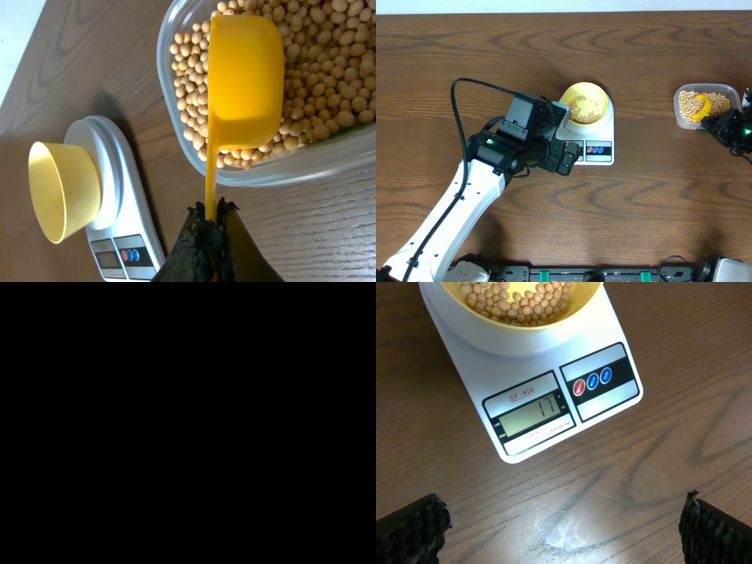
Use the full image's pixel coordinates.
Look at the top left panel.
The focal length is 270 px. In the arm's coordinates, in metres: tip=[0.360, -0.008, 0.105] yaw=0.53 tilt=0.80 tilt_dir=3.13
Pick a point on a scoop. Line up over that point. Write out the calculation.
Scoop: at (246, 67)
Where the gripper would land: (319, 177)
Offset right in the image ≈ 0.004 m
Offset up in the image ≈ 0.059 m
Image right, in the arm's axes = (cos(yaw), sin(yaw)) = (cos(0.53), sin(0.53)) = (0.863, 0.506)
Image up, in the arm's axes = (-sin(yaw), cos(yaw)) = (-0.506, 0.863)
Move = offset right * image right + offset up * image up = 0.004 * (0.863, 0.506) + 0.059 * (-0.506, 0.863) = (-0.026, 0.053) m
Target = tip + move = (0.360, -0.008) + (-0.026, 0.053) = (0.334, 0.045) m
Length of the move = sqrt((-0.026)^2 + 0.053^2) = 0.059 m
Lined up before moving (within 0.02 m)? 0.059 >= 0.02, so no
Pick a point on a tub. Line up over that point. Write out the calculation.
Tub: at (167, 60)
Where the gripper would land: (319, 177)
Offset right in the image ≈ -0.068 m
Offset up in the image ≈ 0.076 m
Image right, in the arm's axes = (cos(yaw), sin(yaw)) = (cos(0.53), sin(0.53)) = (0.863, 0.506)
Image up, in the arm's axes = (-sin(yaw), cos(yaw)) = (-0.506, 0.863)
Move = offset right * image right + offset up * image up = -0.068 * (0.863, 0.506) + 0.076 * (-0.506, 0.863) = (-0.097, 0.031) m
Target = tip + move = (0.360, -0.008) + (-0.097, 0.031) = (0.263, 0.023) m
Length of the move = sqrt((-0.097)^2 + 0.031^2) = 0.102 m
Lined up before moving (within 0.02 m)? 0.102 >= 0.02, so no
